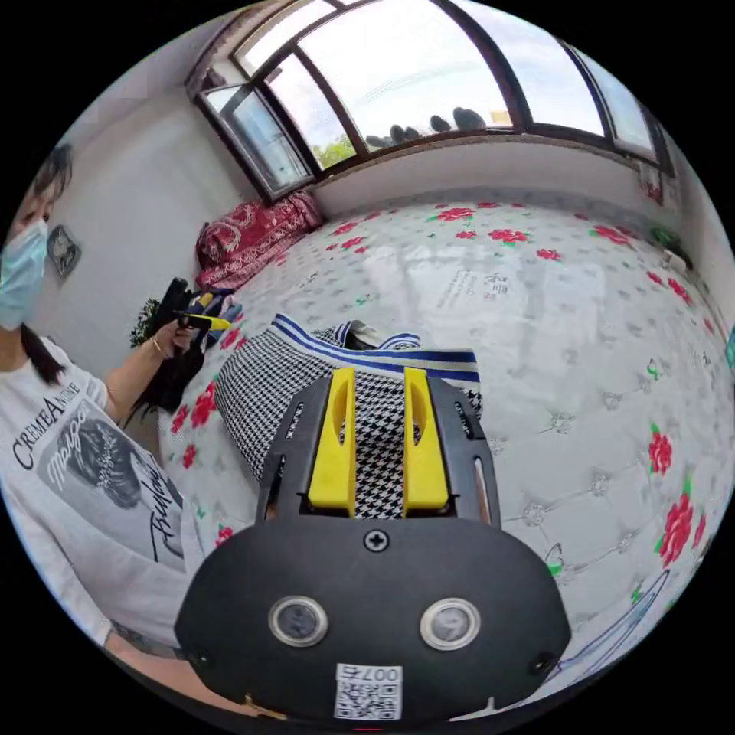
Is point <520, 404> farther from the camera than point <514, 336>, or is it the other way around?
point <514, 336>
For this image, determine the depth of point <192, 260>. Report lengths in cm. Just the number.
132.7
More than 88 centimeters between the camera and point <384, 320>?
No.
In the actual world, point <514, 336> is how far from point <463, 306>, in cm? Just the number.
13.0
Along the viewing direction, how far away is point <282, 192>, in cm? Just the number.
125.9
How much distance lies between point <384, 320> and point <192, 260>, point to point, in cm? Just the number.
196.5
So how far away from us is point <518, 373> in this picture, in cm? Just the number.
29.8
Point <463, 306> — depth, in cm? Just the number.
42.2
